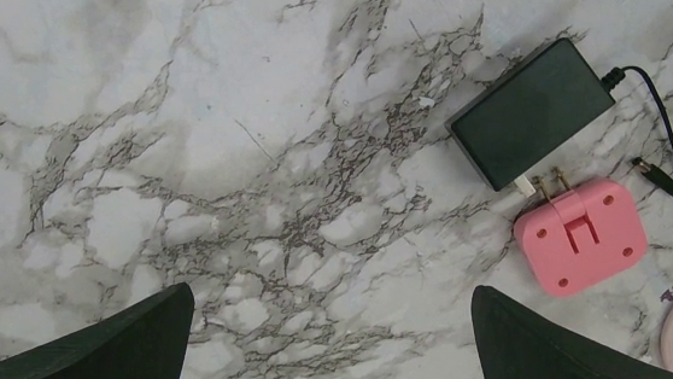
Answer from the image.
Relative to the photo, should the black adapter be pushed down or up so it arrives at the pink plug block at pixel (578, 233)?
down
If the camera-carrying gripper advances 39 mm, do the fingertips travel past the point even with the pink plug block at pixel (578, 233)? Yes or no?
No.
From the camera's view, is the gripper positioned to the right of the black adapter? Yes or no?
No.
